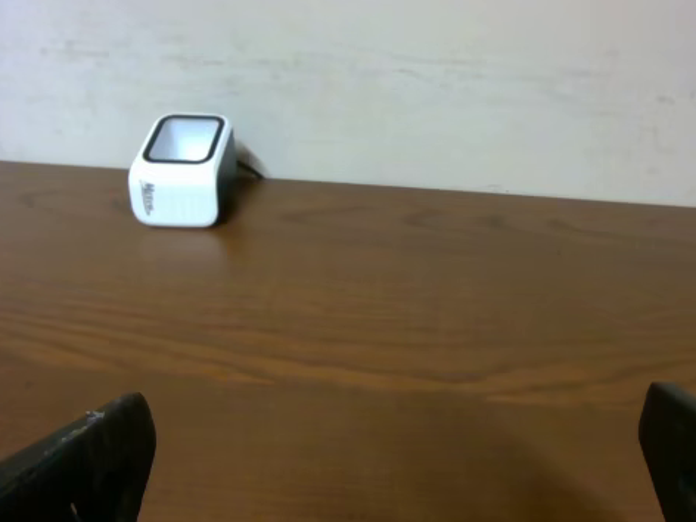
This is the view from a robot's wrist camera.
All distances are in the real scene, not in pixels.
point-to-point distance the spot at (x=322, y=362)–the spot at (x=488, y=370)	116 mm
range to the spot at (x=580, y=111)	518 mm
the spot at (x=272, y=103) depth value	569 mm
